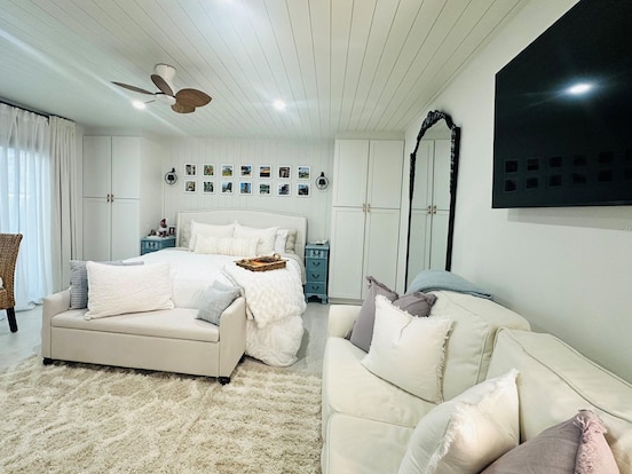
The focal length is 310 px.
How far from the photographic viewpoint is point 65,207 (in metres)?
4.14

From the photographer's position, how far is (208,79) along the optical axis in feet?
8.57

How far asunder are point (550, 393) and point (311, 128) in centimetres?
388

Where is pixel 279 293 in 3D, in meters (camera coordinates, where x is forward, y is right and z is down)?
(2.81, -0.34, 0.51)

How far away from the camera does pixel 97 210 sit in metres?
4.54

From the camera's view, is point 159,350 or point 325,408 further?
point 159,350

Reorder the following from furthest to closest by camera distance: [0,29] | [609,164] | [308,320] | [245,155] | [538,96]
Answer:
[245,155] > [308,320] > [0,29] > [538,96] > [609,164]

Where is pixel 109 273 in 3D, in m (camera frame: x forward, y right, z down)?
(2.46, -1.73, 0.30)

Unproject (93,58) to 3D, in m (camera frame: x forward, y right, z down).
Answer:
(2.26, -1.75, -1.40)

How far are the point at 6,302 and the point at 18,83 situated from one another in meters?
2.16

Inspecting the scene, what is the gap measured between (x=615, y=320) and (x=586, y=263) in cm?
22

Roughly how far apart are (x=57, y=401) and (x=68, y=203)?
327 cm

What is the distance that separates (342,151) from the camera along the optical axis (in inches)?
173

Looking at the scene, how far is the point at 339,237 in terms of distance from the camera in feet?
14.7

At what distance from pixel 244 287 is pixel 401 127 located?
3015 millimetres

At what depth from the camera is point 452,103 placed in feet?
8.49

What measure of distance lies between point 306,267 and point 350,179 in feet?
4.74

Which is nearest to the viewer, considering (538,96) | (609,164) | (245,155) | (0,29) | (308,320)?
(609,164)

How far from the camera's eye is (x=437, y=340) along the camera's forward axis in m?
1.56

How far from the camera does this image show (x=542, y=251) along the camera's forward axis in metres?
1.52

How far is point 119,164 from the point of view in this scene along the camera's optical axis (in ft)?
14.6

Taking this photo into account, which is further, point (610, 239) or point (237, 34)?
point (237, 34)
